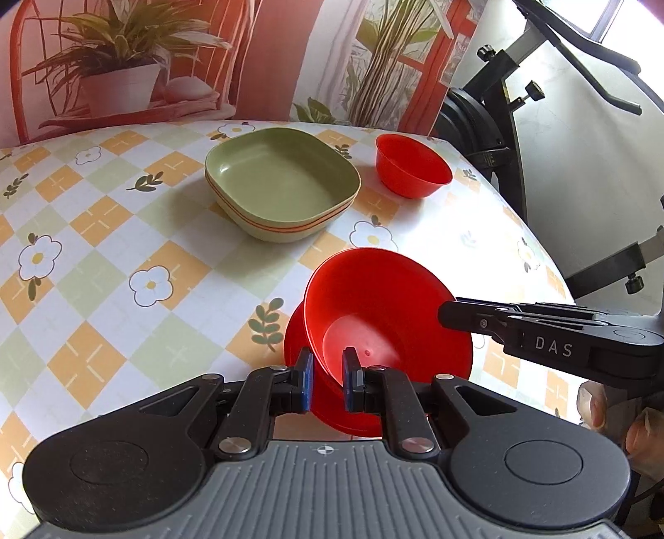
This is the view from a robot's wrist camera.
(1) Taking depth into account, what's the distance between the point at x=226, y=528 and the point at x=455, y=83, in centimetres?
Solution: That's roughly 102.0 cm.
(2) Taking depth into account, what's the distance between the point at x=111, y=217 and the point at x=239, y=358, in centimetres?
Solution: That's roughly 20.7 cm.
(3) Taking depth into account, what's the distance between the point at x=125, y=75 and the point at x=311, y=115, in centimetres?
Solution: That's roughly 39.4 cm.
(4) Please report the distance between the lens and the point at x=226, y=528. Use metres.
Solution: Looks like 0.036 m.
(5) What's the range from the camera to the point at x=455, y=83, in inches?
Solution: The camera is 28.8 in from the point at x=455, y=83.
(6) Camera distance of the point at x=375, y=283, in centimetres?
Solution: Looks like 22.0 cm.
